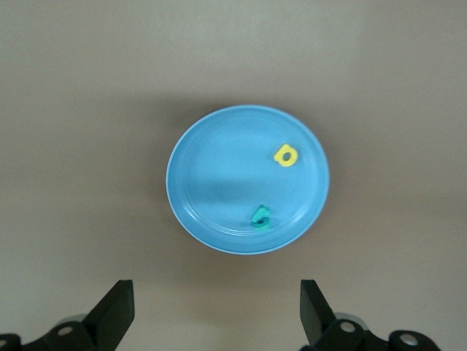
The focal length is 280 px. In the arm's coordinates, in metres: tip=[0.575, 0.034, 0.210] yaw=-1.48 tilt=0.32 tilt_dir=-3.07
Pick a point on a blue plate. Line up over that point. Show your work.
Blue plate: pixel (220, 176)
Spot straight below the gripper: (227, 162)
Error right in the image ≈ -0.011 m
Error up in the image ≈ -0.018 m
Image right, in the arm's axes = (cos(yaw), sin(yaw)) = (cos(-1.48), sin(-1.48)) = (0.091, -0.996)
Image up, in the arm's axes = (-sin(yaw), cos(yaw)) = (0.996, 0.091)
Move = error right · image right + error up · image up = -0.011 · (0.091, -0.996) + (-0.018) · (0.996, 0.091) = (-0.019, 0.009) m
New position = tip + move = (0.575, 0.034) + (-0.019, 0.009) = (0.556, 0.043) m
Length of the move = √((-0.019)² + 0.009²) = 0.021 m
Lined up to begin with (within 0.02 m)? 0.021 ≥ 0.02, so no
